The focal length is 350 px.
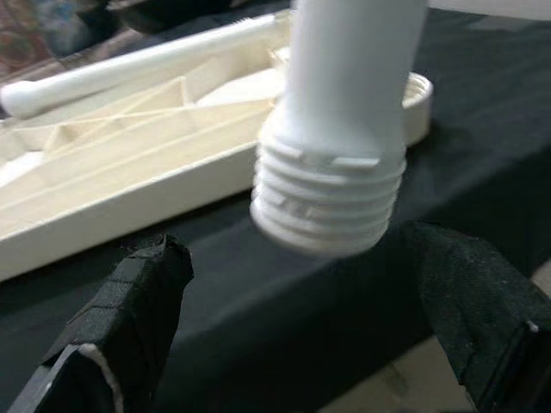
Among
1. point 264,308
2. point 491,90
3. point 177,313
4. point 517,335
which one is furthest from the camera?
point 491,90

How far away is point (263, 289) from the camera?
16.9 centimetres

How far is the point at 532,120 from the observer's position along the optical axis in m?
0.207

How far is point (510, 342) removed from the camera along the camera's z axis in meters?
0.061

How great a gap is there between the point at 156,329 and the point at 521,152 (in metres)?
0.204

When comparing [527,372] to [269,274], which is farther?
[269,274]

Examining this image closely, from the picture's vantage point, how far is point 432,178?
191mm

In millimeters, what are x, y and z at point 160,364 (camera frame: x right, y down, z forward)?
(-26, 35, 79)

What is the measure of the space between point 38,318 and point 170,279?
0.136 meters

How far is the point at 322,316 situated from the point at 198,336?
5.7cm

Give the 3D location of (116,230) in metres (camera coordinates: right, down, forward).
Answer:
(-0.088, 0.013, 0.192)

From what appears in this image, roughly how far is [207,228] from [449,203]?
0.127 m

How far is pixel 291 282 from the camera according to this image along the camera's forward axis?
16.8 centimetres

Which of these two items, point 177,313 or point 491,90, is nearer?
point 177,313

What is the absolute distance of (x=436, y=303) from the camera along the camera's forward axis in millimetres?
84

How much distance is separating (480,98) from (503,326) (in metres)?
0.222

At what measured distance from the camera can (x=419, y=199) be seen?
0.181 metres

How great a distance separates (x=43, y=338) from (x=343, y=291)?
146mm

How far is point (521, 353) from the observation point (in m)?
0.060

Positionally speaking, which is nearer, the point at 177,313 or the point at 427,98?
the point at 177,313

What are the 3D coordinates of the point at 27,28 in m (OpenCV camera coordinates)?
(-0.663, -0.471, 0.927)

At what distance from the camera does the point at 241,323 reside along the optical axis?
15.9cm

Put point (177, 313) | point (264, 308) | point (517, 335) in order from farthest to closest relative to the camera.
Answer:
point (264, 308)
point (177, 313)
point (517, 335)
